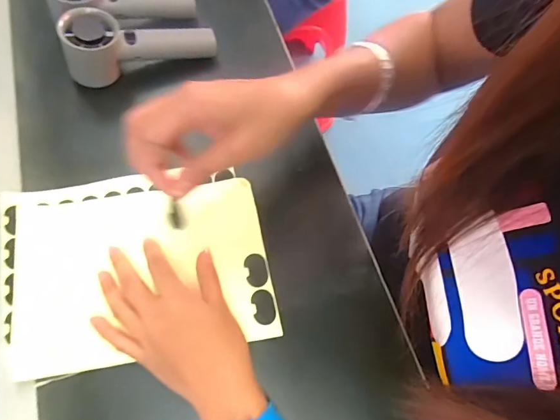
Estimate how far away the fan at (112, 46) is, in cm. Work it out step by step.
Edges: (68, 70), (213, 31)
True size: about 15.6 cm
Size in the image = sqrt((213 - 68)^2 + (70 - 31)^2) = 150 px
Focal length: about 390 px
Distance = focal length * true size / size in the image = 390 * 15.6 / 150 = 40.6 cm
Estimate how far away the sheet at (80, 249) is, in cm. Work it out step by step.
Edges: (1, 290), (266, 254)
True size: about 23.7 cm
Size in the image = sqrt((266 - 1)^2 + (290 - 254)^2) = 267 px
Distance = focal length * true size / size in the image = 390 * 23.7 / 267 = 34.6 cm
